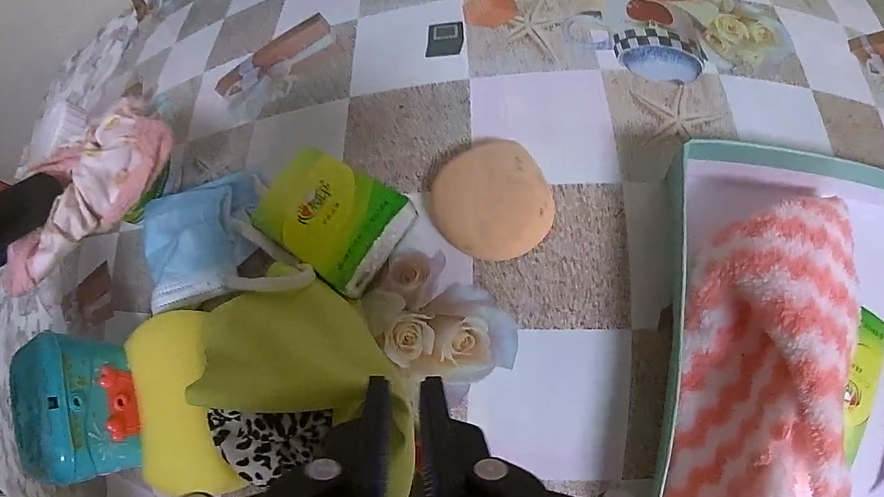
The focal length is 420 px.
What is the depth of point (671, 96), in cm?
15.2
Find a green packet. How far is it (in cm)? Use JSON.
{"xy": [341, 221], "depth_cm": 17.1}
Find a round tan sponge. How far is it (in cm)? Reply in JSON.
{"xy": [492, 206], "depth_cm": 15.8}
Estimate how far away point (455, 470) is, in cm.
7.7
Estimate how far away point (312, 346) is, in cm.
13.4
